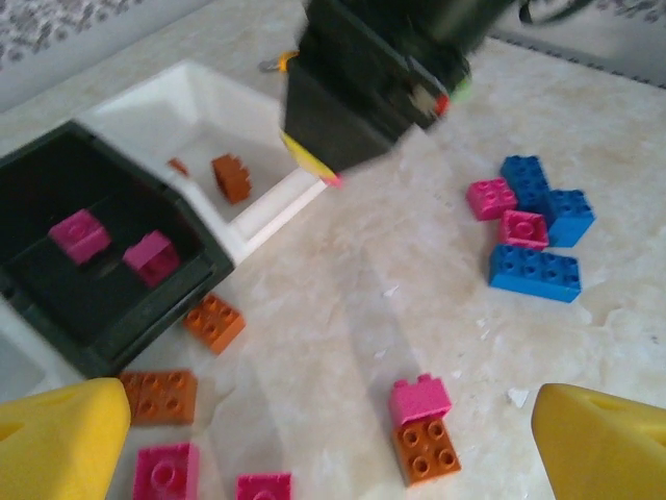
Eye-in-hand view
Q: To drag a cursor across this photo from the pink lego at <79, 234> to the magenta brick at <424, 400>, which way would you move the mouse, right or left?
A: Right
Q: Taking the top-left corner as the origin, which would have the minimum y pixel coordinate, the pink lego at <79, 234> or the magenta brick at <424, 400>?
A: The pink lego
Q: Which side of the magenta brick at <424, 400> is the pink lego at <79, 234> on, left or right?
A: Left
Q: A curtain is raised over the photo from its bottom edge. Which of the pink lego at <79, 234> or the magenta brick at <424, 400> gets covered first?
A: The magenta brick
